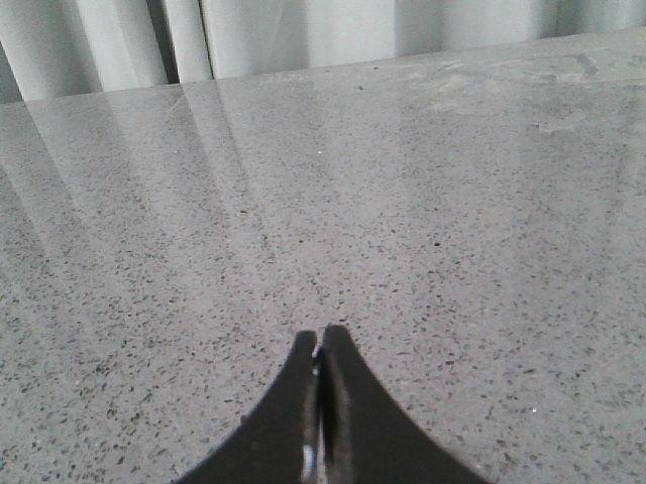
quick q: the surface at (191, 66) under 30cm from the cam?
A. Yes
B. No
Answer:
B.
Compared to the surface at (534, 321), how much farther from the lens is the surface at (372, 40)?
A. 72.9cm
B. 40.0cm
Answer:
B.
camera to the surface at (594, 224) distance pls
A. 26.1cm
B. 113.9cm
C. 54.5cm
D. 238.1cm
Answer:
A.
How far away from the viewer does the surface at (345, 296) sit?
A. 23.5cm
B. 11.2cm
Answer:
A.
Please identify which of the surface at (578, 227) and the surface at (625, 65) is nearest the camera.
A. the surface at (578, 227)
B. the surface at (625, 65)
Answer:
A.
